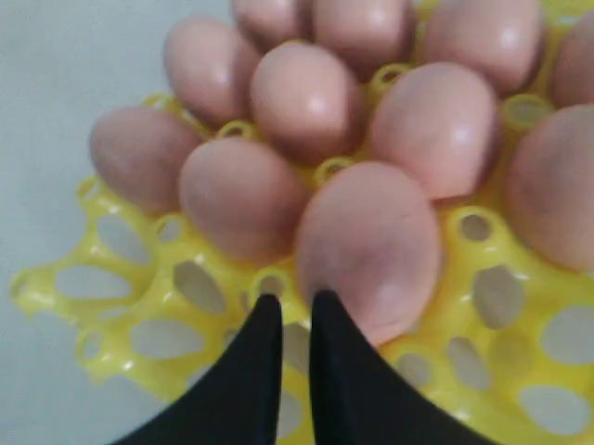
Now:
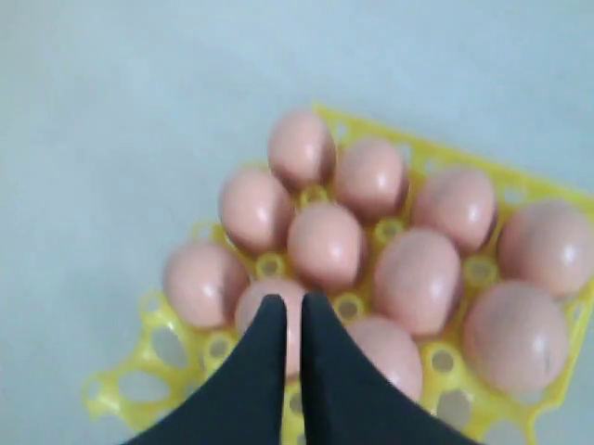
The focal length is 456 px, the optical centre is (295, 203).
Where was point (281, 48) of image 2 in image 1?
out of view
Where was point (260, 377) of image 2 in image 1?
on the gripper
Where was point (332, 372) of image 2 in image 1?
on the gripper
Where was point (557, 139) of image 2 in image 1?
out of view
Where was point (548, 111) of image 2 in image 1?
out of view
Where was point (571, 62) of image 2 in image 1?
out of view
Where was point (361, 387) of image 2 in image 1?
on the gripper
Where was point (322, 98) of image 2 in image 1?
out of view
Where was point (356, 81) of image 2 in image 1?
out of view
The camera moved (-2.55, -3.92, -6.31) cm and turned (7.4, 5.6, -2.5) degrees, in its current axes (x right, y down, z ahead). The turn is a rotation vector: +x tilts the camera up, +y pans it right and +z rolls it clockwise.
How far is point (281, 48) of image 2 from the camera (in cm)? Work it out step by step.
In image 1: out of view, so can't triangulate
Depth by eye ≈ 41.7 cm
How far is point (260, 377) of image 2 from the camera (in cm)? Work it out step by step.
In image 1: it moves with the camera, so can't triangulate
Depth by eye ≈ 7.9 cm
